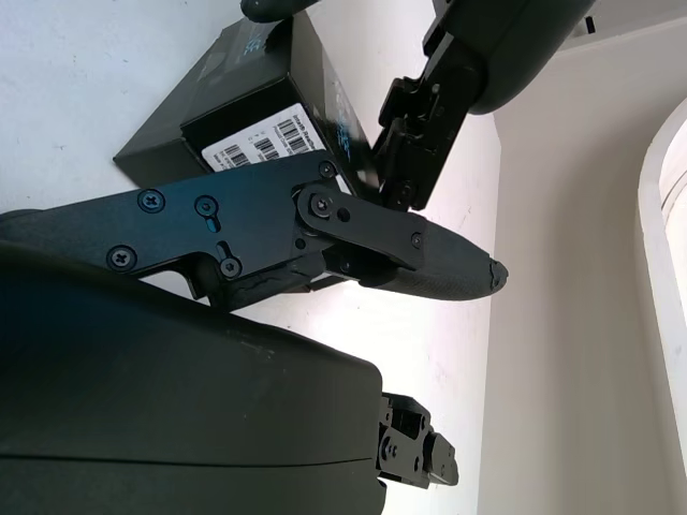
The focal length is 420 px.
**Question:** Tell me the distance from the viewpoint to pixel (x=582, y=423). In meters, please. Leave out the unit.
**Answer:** 0.670

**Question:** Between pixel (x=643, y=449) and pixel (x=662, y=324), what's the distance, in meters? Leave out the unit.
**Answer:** 0.199

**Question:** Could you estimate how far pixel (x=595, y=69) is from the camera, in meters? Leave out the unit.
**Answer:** 0.982

